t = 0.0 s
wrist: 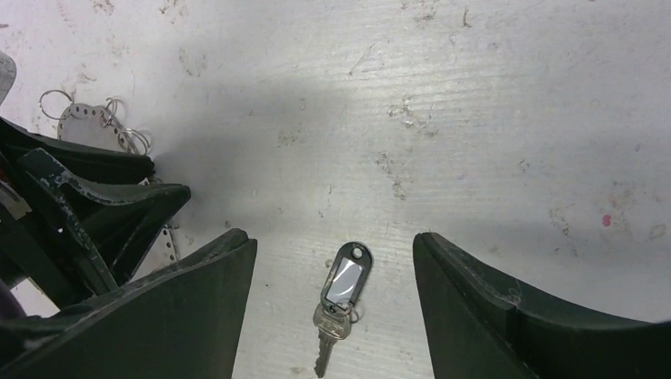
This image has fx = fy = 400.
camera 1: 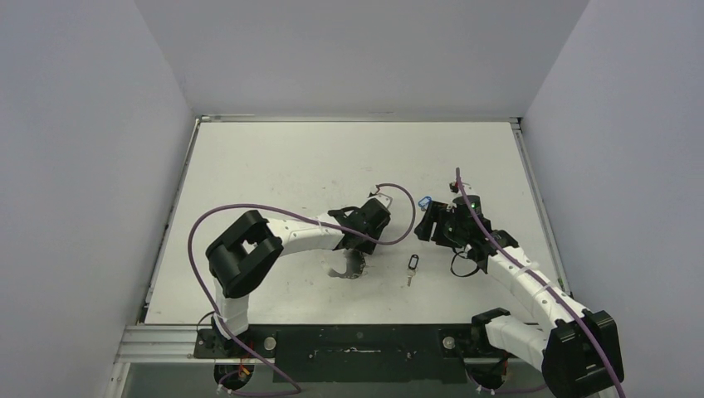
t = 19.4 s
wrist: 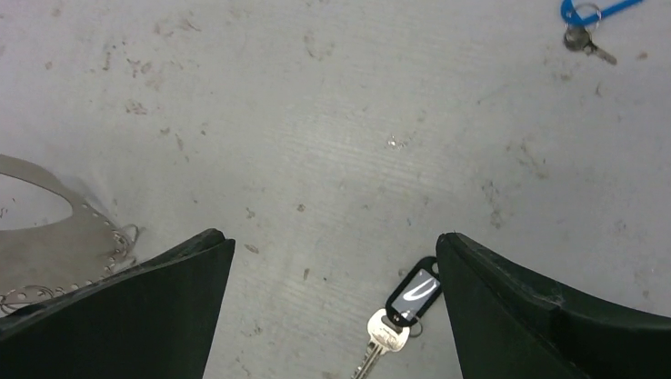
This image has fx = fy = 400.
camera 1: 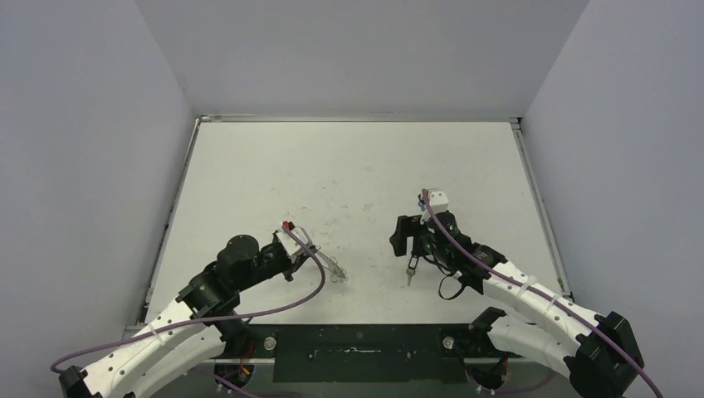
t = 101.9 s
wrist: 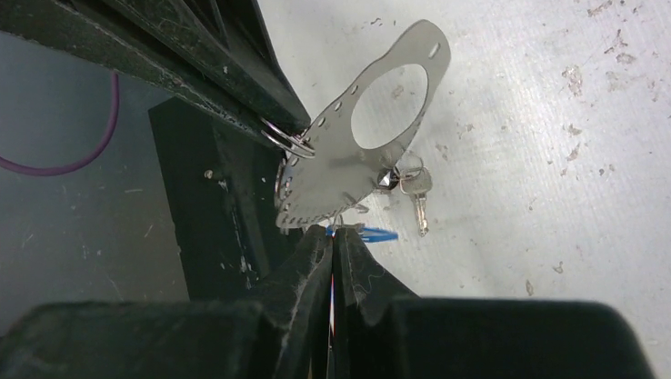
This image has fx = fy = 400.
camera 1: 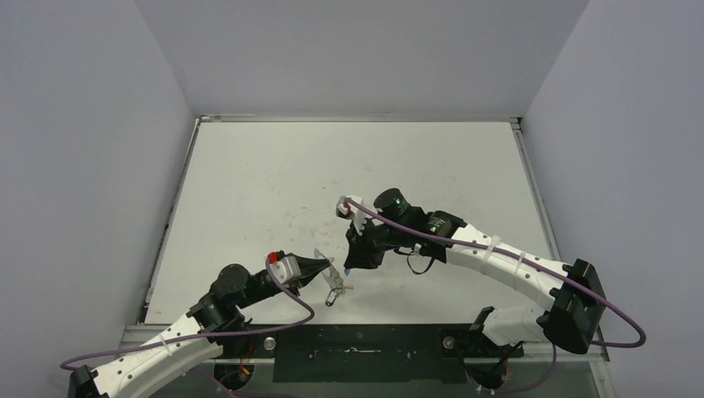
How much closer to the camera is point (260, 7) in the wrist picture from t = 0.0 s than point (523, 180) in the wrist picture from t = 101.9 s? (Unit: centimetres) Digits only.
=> 3.9
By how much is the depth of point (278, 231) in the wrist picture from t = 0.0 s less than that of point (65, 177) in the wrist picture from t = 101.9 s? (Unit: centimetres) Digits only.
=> 19.7
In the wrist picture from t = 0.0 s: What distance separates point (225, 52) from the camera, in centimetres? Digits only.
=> 25.3
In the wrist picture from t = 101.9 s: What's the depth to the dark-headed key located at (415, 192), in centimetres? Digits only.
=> 30.5
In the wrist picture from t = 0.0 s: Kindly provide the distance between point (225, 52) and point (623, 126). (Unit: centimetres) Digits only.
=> 22.4
